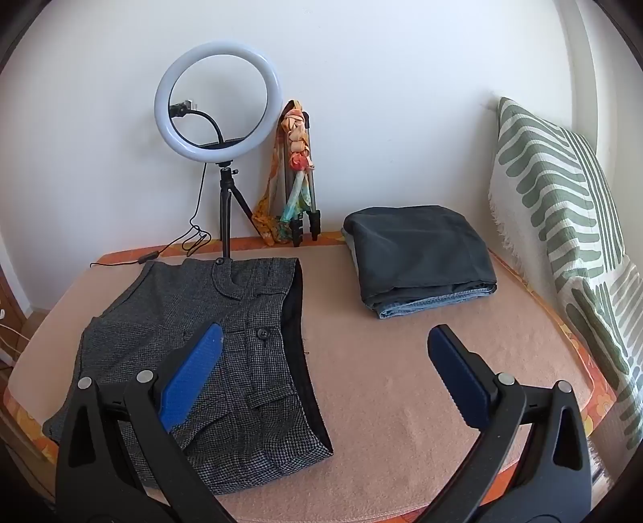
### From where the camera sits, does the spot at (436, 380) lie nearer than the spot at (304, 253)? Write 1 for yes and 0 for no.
1

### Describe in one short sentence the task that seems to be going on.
A two-fingered gripper seems to be folding and stacking clothes.

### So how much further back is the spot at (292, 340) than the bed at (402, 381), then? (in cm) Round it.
5 cm.

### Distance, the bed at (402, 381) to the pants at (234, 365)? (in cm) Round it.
20 cm.

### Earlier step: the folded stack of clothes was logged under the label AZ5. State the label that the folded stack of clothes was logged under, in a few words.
Label AZ5

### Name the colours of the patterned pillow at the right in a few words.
Green and white

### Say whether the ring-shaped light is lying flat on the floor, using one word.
No

